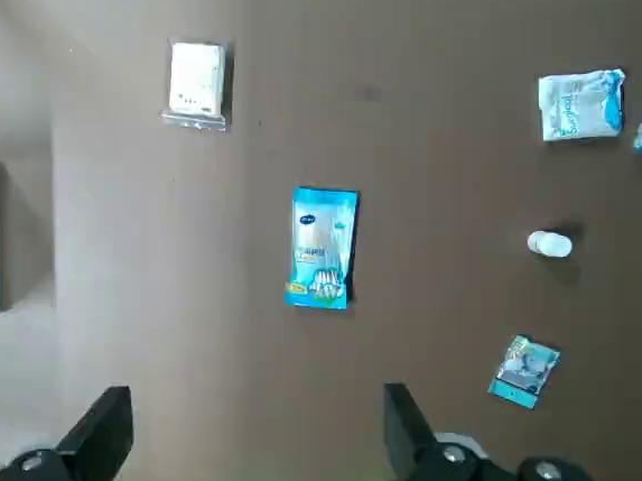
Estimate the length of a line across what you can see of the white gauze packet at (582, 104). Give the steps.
Actual size ≈ 8.8 cm
Endpoints: (580, 74), (585, 137)
Size in pixels = sqrt((585 - 580)^2 + (137 - 74)^2) = 63 px
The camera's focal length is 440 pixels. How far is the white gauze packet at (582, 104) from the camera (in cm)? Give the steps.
Distance = focal length * actual size / size in pixels = 440 * 8.8 / 63 = 61.5 cm
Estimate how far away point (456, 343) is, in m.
0.66
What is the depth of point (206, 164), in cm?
64.8
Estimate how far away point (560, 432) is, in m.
0.67
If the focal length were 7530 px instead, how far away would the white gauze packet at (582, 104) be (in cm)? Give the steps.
Distance = focal length * actual size / size in pixels = 7530 * 8.8 / 63 = 1051.8 cm
